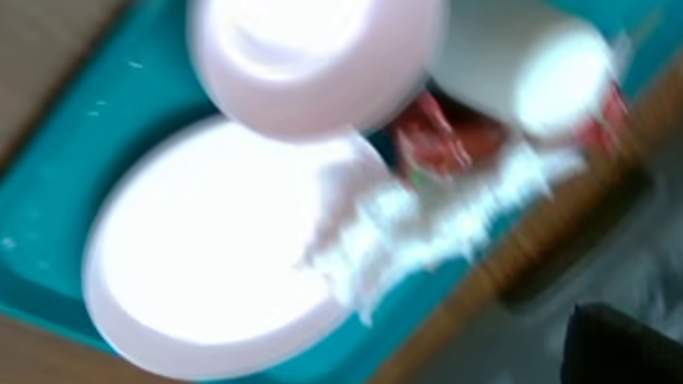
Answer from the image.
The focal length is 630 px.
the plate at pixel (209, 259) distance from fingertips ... 28.9 centimetres
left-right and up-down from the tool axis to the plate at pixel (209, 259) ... left 3.5 centimetres / down 17.8 centimetres
